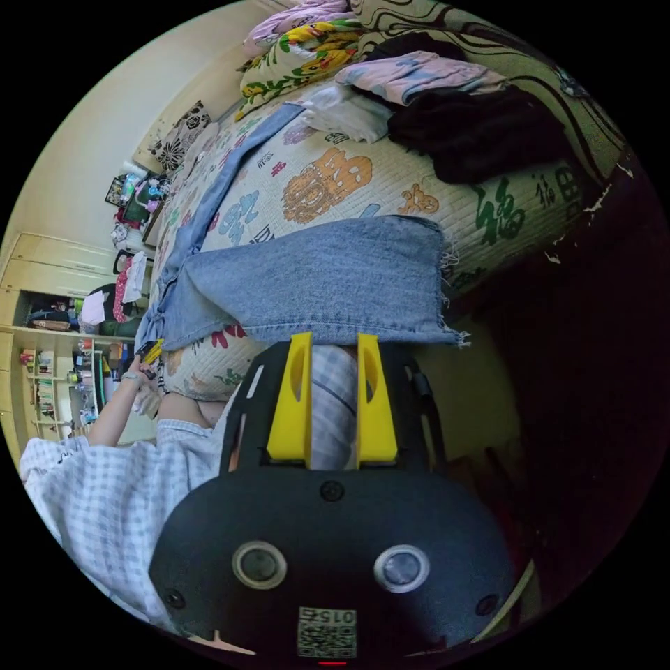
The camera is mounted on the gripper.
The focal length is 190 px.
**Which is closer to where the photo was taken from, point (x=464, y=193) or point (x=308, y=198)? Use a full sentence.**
Of point (x=464, y=193) and point (x=308, y=198), nearest the camera position is point (x=464, y=193).

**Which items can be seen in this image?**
Visible items include a bed with a patterned cover, blue jeans, assorted clothes or fabrics, shelves, cabinets, a person in checked clothing and a black and yellow gripper.

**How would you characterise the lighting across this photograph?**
The lighting is uneven, with the left side fairly bright and the right side in deep shadow.

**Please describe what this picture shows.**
A fisheye view of a bedroom shows a black gripper with yellow jaws in front of a bed with a patterned cover, on which blue denim trousers are laid out, while a person in a checked garment is partly visible at the left.

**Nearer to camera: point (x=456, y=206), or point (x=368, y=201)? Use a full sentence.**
Of point (x=456, y=206) and point (x=368, y=201), the shallower in depth is point (x=456, y=206).

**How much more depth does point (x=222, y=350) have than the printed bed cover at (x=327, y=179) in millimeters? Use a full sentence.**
The depth offset of point (x=222, y=350) relative to the printed bed cover at (x=327, y=179) is 97 mm.

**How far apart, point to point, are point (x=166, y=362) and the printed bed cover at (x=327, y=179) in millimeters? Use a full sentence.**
Going straight from point (x=166, y=362) to the printed bed cover at (x=327, y=179) covers 762 mm.

